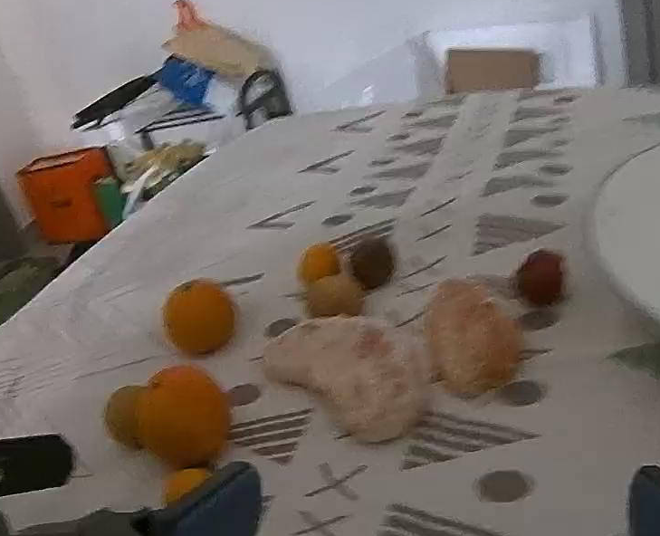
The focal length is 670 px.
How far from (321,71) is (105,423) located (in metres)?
1.808

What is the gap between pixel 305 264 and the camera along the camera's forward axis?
361 millimetres

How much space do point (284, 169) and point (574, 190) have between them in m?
0.244

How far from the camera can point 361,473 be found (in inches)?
9.64

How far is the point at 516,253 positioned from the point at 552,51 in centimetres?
148.3

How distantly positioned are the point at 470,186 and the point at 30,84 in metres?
2.581

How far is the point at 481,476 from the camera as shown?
0.740 ft

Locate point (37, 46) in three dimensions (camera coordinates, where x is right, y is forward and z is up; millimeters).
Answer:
(-1172, 2386, 866)

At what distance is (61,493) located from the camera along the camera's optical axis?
10.95 inches

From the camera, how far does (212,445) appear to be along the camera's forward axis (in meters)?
0.268

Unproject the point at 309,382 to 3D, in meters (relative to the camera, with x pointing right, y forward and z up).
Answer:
(-0.010, 0.293, -0.050)

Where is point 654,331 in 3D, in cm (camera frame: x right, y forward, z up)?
(13.3, 25.6, -2.6)

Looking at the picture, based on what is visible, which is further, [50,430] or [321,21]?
[321,21]

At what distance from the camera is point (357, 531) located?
0.727 ft

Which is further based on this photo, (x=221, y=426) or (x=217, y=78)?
(x=217, y=78)

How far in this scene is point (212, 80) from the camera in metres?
1.900

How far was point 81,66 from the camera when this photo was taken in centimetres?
234.5

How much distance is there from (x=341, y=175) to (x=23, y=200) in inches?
102.16

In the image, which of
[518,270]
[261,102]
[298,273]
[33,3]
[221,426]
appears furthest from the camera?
[33,3]

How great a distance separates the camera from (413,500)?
22.6 cm

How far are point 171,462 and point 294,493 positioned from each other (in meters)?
0.059

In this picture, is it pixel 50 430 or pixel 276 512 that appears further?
pixel 50 430

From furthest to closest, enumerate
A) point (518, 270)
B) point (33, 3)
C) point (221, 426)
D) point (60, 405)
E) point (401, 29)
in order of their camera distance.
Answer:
point (33, 3)
point (401, 29)
point (60, 405)
point (518, 270)
point (221, 426)
